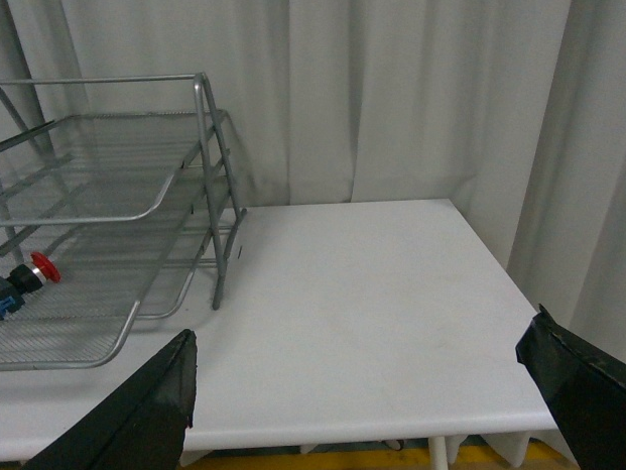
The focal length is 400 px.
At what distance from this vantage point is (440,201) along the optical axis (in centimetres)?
77.6

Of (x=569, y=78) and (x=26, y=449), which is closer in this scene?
(x=26, y=449)

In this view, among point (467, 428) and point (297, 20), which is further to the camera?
point (297, 20)

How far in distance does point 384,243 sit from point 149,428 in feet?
1.931

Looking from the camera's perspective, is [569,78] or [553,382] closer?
[553,382]

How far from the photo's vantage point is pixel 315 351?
17.59 inches

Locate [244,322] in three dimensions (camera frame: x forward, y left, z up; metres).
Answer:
(0.492, 0.084, -0.107)

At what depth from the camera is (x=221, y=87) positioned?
644 mm

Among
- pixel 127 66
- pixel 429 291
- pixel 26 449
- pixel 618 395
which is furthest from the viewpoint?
pixel 127 66

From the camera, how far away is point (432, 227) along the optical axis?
2.261ft

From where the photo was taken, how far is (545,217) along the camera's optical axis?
75.3 cm

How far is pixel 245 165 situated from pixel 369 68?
266 mm

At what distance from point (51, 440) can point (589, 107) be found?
83.6 cm

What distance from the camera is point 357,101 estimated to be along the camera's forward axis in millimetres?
673

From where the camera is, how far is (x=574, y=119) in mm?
666

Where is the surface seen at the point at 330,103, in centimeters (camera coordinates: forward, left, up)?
(66.2, -2.8, 21.6)

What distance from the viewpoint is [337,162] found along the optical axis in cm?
72.2

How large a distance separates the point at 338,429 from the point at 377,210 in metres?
0.454

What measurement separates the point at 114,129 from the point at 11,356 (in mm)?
388

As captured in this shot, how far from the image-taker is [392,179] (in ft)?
2.444

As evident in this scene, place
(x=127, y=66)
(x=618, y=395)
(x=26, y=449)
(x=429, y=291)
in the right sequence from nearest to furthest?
(x=618, y=395) < (x=26, y=449) < (x=429, y=291) < (x=127, y=66)

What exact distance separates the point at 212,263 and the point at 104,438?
533 mm

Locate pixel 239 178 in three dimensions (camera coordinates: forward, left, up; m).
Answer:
(0.732, 0.134, 0.103)
